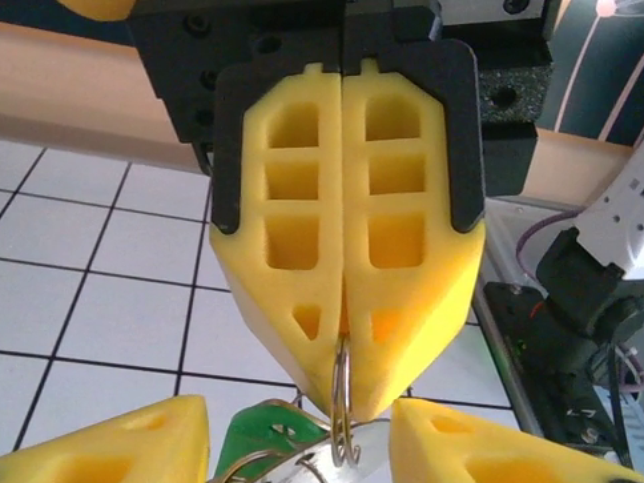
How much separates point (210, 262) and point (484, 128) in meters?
0.42

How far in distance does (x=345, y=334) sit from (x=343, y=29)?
0.205 ft

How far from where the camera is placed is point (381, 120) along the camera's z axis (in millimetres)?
107

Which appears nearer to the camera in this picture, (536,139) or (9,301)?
(536,139)

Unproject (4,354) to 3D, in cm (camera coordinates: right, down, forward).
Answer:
(-24.7, 8.8, 39.4)

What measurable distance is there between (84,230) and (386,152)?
49.0 cm

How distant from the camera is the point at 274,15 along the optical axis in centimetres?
11.8

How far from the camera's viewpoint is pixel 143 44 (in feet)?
0.41

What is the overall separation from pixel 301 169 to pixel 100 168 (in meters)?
0.57

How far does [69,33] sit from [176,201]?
24.5 cm

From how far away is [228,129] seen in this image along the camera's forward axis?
4.14 inches

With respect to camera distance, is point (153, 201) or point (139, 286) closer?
point (139, 286)

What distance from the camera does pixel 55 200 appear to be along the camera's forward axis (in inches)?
21.36

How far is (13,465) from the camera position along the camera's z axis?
0.216ft

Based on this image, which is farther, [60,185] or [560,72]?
[560,72]

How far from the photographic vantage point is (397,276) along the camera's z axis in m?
0.09

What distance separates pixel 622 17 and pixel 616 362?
1.369ft

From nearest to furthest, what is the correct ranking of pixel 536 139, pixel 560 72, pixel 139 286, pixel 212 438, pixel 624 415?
pixel 536 139 < pixel 212 438 < pixel 139 286 < pixel 624 415 < pixel 560 72

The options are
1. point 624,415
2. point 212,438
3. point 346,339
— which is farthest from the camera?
point 624,415

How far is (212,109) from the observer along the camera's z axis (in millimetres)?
142

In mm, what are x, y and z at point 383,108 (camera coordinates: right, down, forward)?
(12, -27, 106)

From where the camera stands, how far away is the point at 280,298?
9.4 centimetres

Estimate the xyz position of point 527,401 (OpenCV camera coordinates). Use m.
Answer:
(0.188, 0.146, 0.494)
